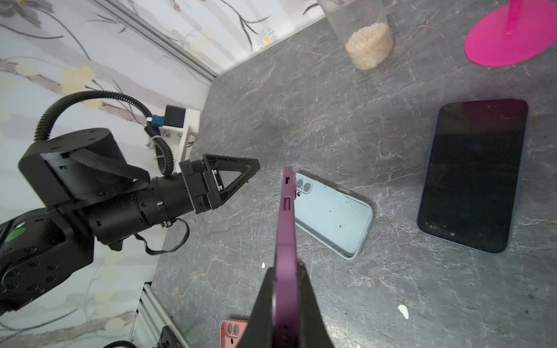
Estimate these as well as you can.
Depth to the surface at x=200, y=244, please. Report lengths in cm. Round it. Approximately 51 cm.
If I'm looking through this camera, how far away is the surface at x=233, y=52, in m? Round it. Looks like 0.66 m.
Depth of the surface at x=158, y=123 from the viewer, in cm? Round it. It's about 26 cm away.
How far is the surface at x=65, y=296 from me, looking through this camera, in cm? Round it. The surface at x=65, y=296 sits about 52 cm away.
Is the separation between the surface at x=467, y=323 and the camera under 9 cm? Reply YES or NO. NO
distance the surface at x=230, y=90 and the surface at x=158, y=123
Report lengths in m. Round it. roughly 0.41 m
